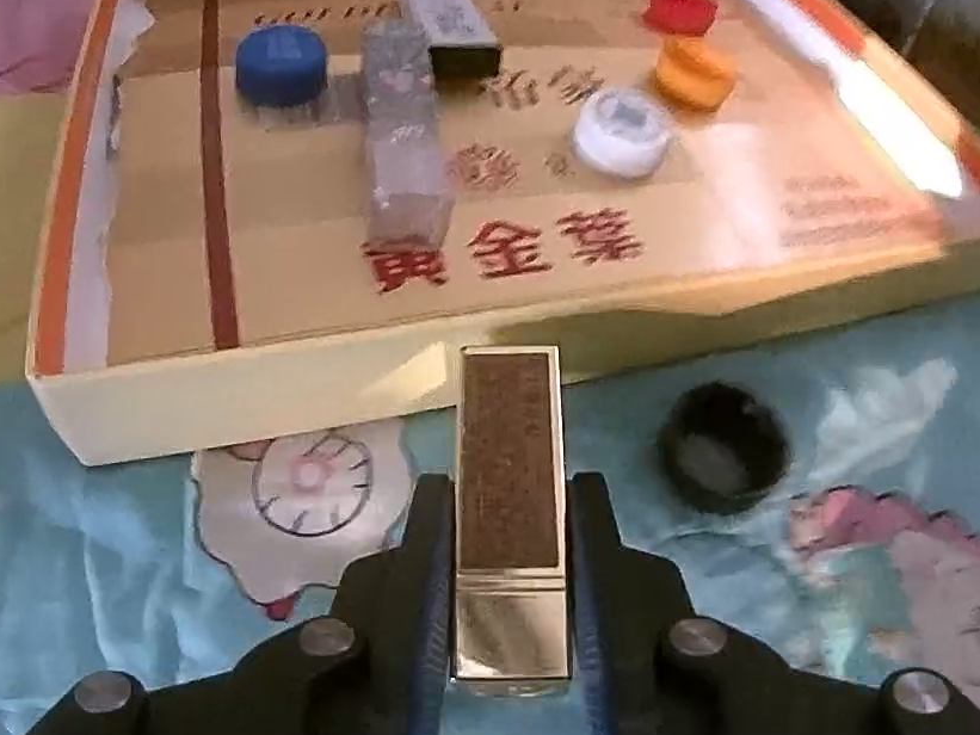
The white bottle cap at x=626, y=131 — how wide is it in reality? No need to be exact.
About 3 cm.
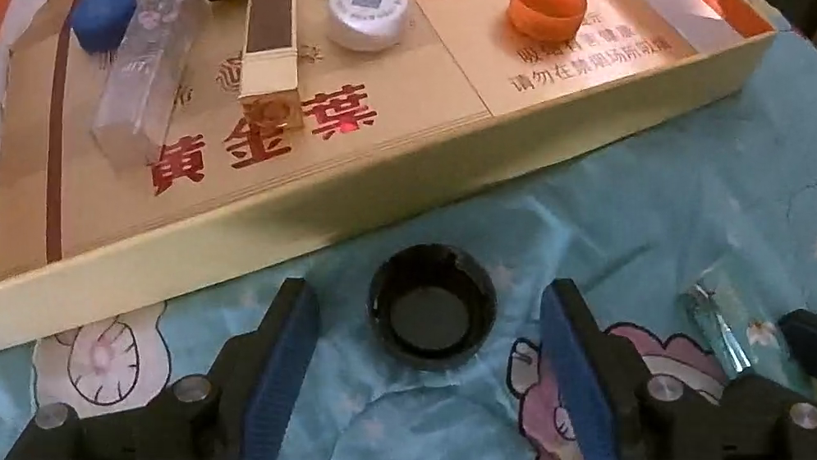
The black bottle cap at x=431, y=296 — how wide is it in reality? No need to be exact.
About 3 cm.
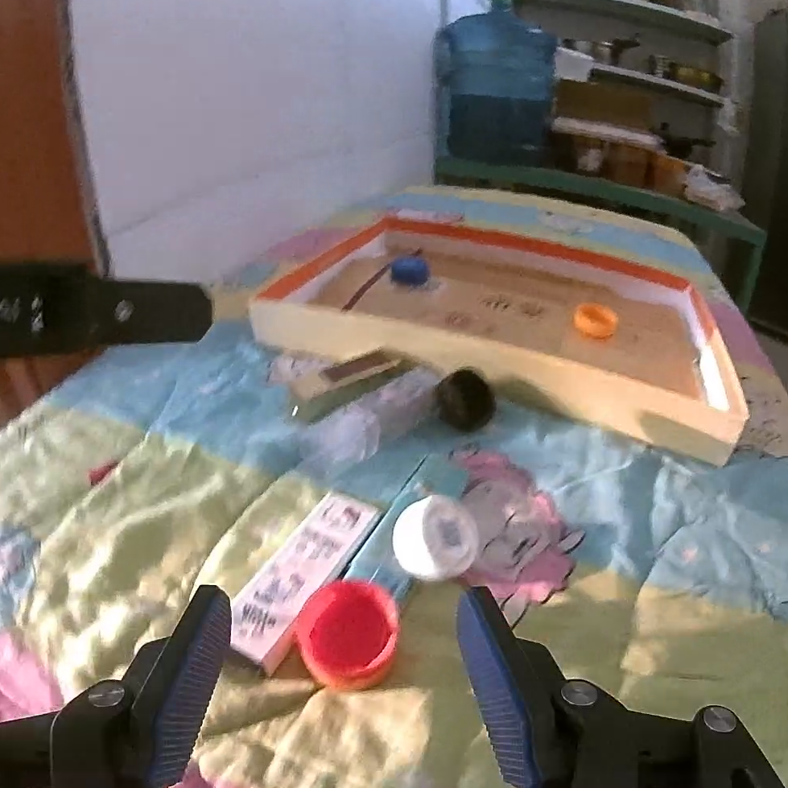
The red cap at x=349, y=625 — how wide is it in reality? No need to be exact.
About 3 cm.
